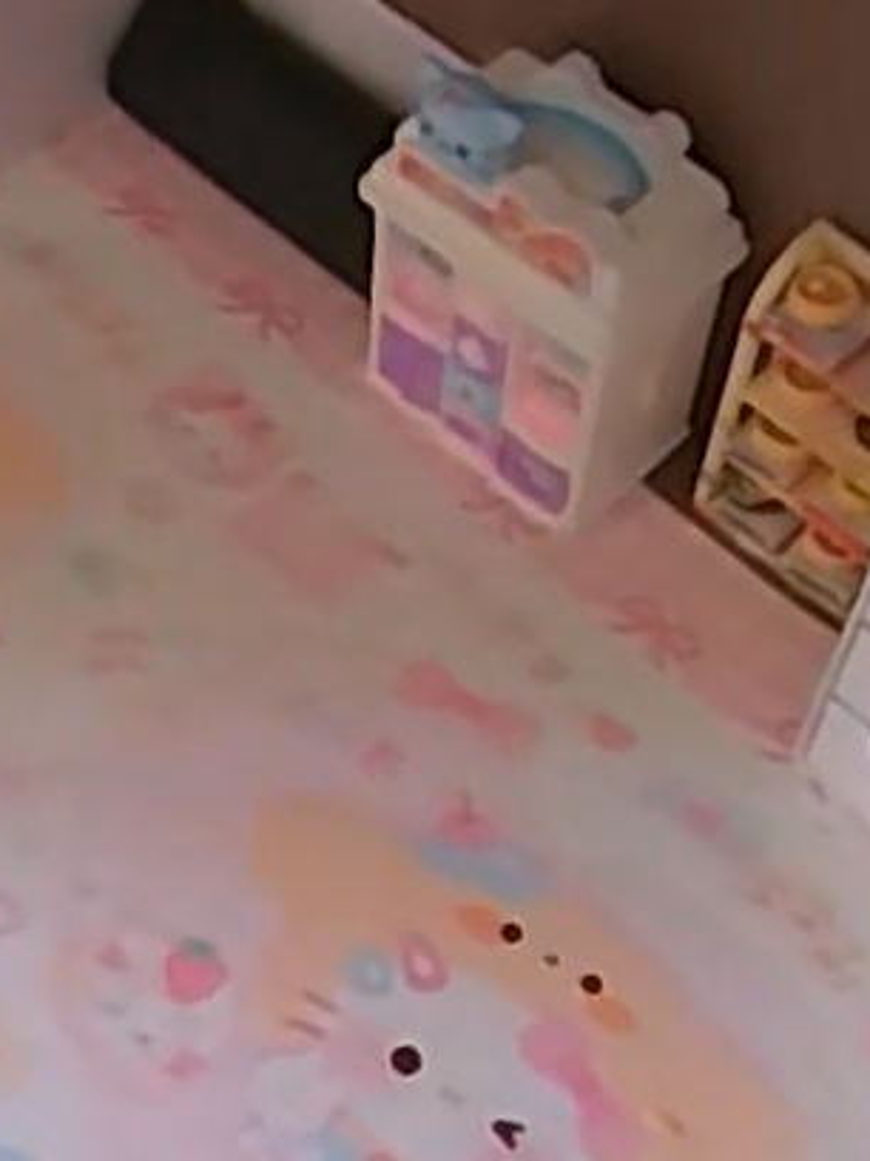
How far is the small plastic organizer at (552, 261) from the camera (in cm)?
68.5
